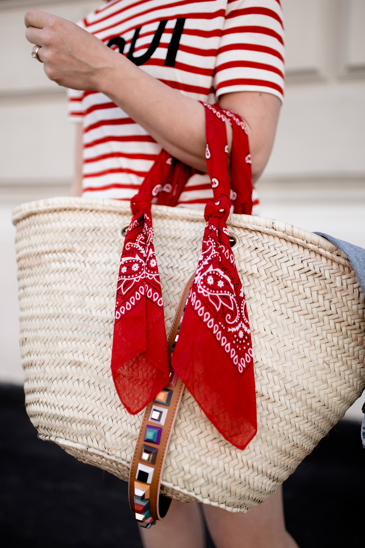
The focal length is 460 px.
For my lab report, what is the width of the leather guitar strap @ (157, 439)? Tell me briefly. 1.6 in
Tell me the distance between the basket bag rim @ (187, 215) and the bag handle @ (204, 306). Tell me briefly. 6.2 in or so.
